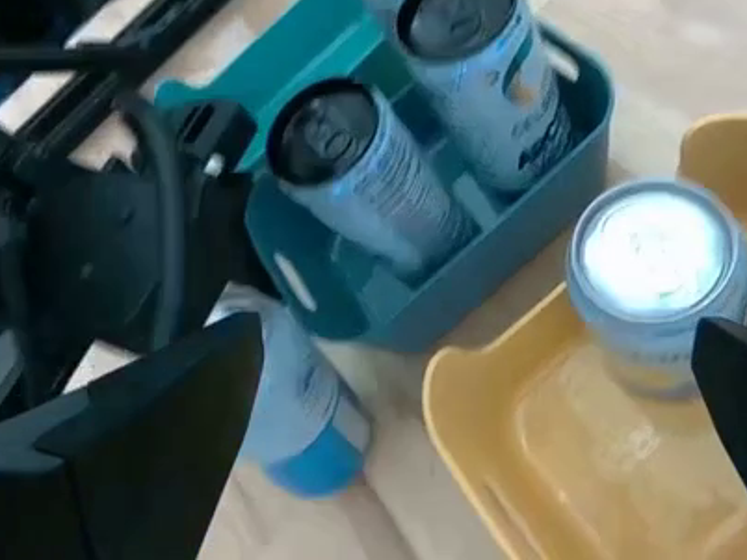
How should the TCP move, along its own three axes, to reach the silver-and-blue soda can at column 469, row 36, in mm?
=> Right 8 millimeters; up 43 millimeters; forward 160 millimeters
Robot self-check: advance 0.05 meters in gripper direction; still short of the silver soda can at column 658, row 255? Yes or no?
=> Yes
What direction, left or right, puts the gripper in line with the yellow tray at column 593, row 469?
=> Right
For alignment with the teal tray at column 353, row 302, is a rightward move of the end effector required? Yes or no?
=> No
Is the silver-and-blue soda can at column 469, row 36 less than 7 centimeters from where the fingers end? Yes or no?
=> No
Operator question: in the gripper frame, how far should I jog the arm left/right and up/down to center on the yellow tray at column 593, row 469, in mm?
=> Right 74 millimeters; down 160 millimeters
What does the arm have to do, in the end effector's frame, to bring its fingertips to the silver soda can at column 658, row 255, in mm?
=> Right 71 millimeters; down 27 millimeters; forward 97 millimeters
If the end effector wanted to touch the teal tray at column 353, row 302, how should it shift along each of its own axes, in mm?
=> Left 56 millimeters; down 126 millimeters; forward 254 millimeters
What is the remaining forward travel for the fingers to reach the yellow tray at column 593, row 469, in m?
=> About 0.141 meters
